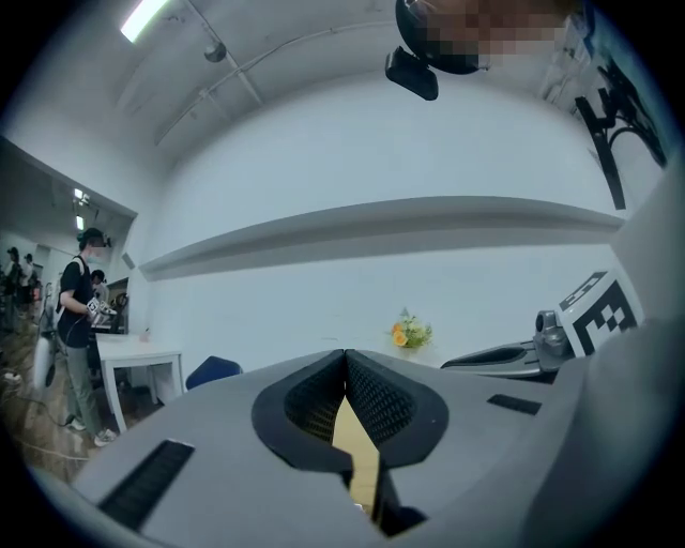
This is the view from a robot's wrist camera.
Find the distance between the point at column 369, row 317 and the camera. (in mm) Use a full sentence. The camera sees the point at column 369, row 317 at a depth of 654 mm.
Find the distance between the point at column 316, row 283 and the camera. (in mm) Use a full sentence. The camera sees the point at column 316, row 283 at a depth of 739 mm.
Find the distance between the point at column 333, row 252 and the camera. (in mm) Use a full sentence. The camera sees the point at column 333, row 252 at a depth of 757 mm.
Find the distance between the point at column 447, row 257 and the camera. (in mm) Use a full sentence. The camera sees the point at column 447, row 257 at a depth of 638 mm.
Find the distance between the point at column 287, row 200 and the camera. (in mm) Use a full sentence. The camera sees the point at column 287, row 200 at a depth of 684 mm.
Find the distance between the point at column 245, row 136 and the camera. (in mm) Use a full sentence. The camera sees the point at column 245, row 136 at a depth of 1003 mm.
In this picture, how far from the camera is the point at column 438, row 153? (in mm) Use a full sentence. The camera sees the point at column 438, row 153 at a depth of 581 mm.
